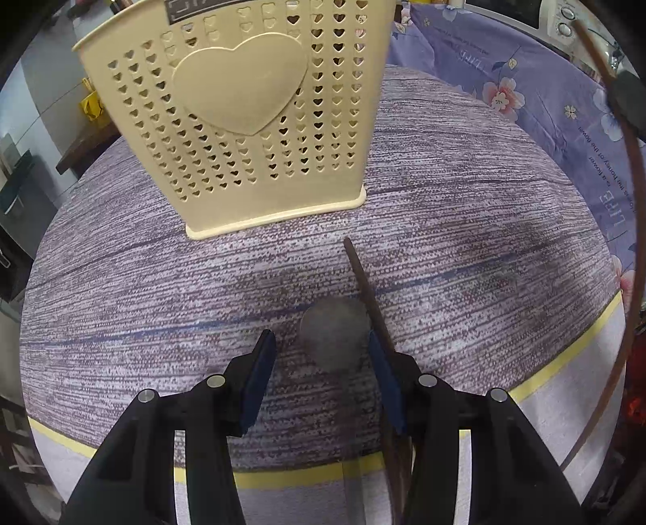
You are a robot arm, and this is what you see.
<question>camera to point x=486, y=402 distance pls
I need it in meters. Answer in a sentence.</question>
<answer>The range from the camera to point x=486, y=402 is 0.062 m.</answer>
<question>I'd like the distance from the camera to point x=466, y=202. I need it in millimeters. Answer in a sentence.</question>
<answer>From where the picture was taken, point x=466, y=202 is about 171 mm away.</answer>
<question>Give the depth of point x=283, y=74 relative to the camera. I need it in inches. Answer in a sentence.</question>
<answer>The depth of point x=283, y=74 is 3.0 in.</answer>
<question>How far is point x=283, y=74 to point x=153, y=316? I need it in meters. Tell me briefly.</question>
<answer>Straight-line distance, point x=283, y=74 to point x=153, y=316: 0.153 m.</answer>
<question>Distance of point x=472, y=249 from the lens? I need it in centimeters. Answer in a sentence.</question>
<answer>The camera sees point x=472, y=249 at a depth of 15.0 cm.</answer>
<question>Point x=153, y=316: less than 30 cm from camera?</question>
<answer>yes</answer>
